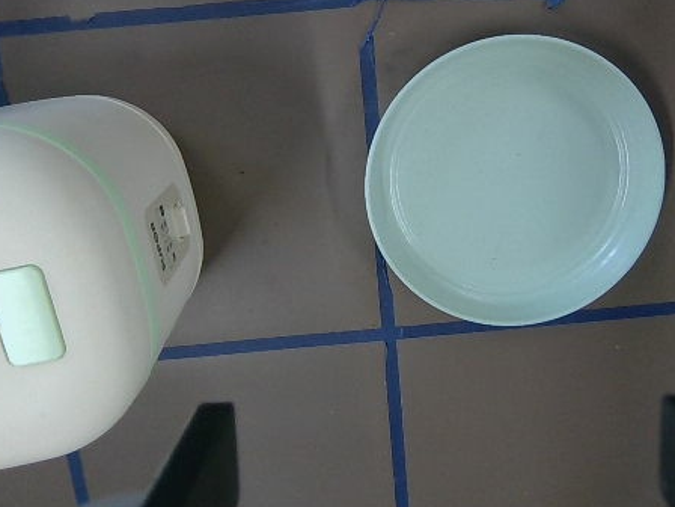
> In this picture, the pale green round plate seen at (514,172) is left of the gripper or right? Answer in a sentence.
The pale green round plate lies to the gripper's right.
> How far away along the pointing direction is the pale green round plate from the gripper fingertips? In meters, please. Answer in a sentence.
Counting only the direction the gripper points, the pale green round plate is ahead of the jaw tips by 0.321 m.
